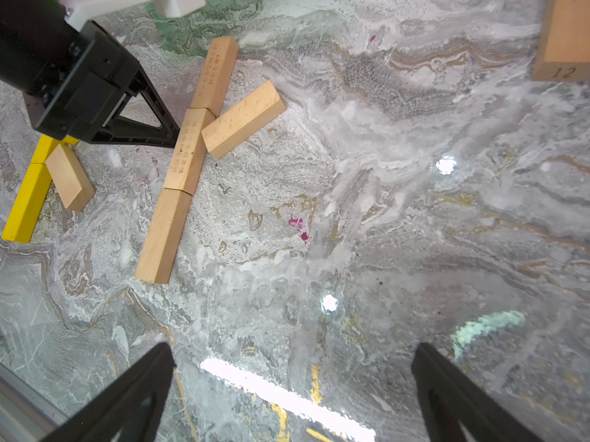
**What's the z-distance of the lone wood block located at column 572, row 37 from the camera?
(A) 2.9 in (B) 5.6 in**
B

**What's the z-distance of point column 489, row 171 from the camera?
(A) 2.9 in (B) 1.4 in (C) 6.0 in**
C

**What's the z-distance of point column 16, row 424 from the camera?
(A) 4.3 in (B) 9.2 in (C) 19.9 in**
B

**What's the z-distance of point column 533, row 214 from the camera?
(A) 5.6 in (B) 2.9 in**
A

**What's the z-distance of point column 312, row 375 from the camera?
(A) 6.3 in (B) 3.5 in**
A

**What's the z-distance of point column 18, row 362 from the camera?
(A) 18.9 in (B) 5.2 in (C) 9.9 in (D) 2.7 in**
C

